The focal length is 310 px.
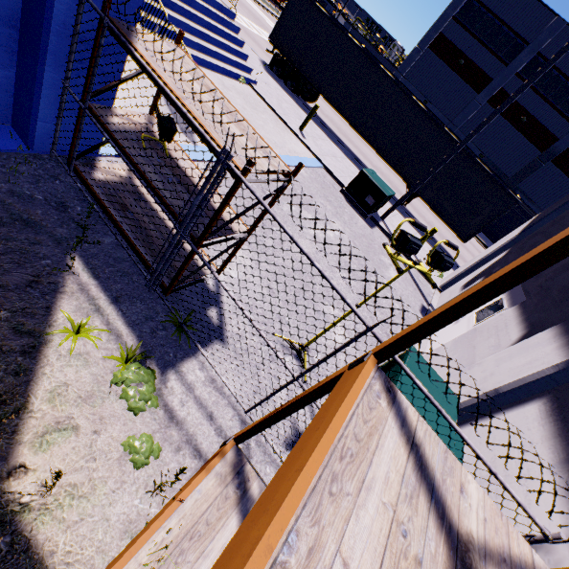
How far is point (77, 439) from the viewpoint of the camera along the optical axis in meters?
2.75

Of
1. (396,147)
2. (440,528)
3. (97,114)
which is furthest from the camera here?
(396,147)

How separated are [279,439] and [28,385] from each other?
2.53m

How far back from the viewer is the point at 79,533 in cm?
243

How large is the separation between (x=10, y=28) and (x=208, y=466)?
5.32m

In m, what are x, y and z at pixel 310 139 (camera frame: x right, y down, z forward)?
(1.15, -6.36, 13.24)

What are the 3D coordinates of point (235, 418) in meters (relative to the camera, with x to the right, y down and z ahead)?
(-0.60, 1.61, 3.75)

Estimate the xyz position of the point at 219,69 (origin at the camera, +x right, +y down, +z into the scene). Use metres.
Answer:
(-2.44, -8.11, 11.34)

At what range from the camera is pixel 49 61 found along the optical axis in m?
3.52

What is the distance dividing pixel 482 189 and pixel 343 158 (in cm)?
646

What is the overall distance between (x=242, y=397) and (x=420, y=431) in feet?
7.26

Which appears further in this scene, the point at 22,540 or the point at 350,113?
the point at 350,113

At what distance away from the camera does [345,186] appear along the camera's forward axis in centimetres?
1205

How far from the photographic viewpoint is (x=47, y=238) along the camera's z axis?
3.66 meters

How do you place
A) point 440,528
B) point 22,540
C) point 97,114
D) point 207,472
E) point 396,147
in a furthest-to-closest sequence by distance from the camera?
point 396,147
point 97,114
point 207,472
point 22,540
point 440,528

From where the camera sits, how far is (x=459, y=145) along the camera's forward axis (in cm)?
1030

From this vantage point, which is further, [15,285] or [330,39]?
[330,39]

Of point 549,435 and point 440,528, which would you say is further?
point 549,435

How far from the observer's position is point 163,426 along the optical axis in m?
3.22

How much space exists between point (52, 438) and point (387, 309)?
7.16 metres

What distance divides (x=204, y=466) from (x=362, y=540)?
2221 millimetres

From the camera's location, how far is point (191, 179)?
169 inches

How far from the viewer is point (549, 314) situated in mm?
4945
